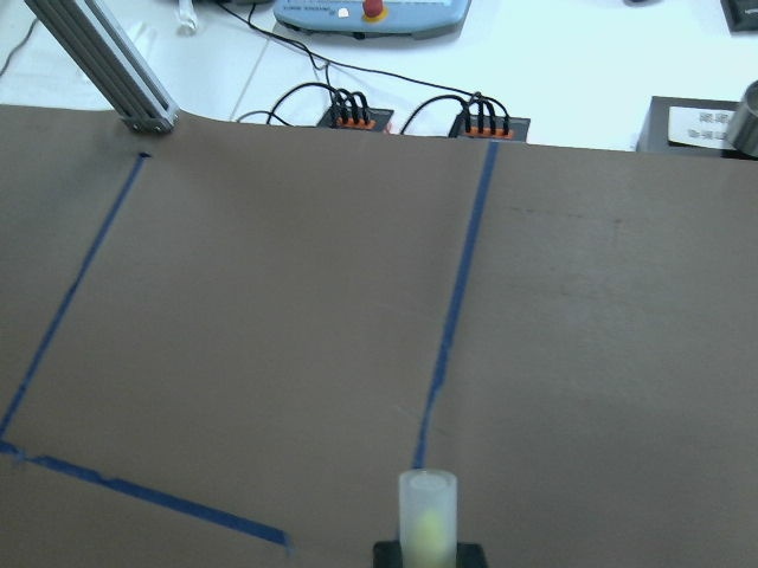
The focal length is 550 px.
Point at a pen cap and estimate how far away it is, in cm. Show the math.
Position in the image: (428, 490)
Edges: (399, 518), (456, 518)
Size in the image = 456 − 399 = 57 px
True size ≈ 1.5 cm
Distance = focal length × true size / size in the image = 550 × 1.5 / 57 = 14.5 cm
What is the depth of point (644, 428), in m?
0.41
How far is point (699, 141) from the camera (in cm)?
57.0
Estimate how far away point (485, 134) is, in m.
0.69
